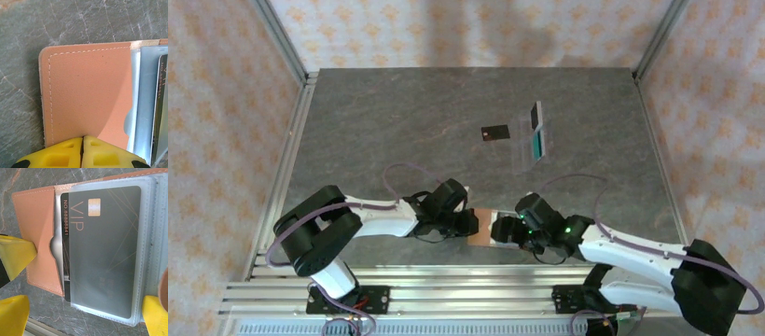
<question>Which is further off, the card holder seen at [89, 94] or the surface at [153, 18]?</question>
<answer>surface at [153, 18]</answer>
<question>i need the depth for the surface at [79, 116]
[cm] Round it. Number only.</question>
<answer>8</answer>
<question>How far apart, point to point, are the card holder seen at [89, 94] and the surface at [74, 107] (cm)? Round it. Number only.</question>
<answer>1</answer>
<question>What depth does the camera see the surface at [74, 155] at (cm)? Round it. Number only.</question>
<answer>7</answer>
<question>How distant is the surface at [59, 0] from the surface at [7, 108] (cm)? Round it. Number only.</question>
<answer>5</answer>
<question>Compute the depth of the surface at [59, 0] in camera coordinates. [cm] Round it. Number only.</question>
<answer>7</answer>
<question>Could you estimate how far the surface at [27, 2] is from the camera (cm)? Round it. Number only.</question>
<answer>6</answer>
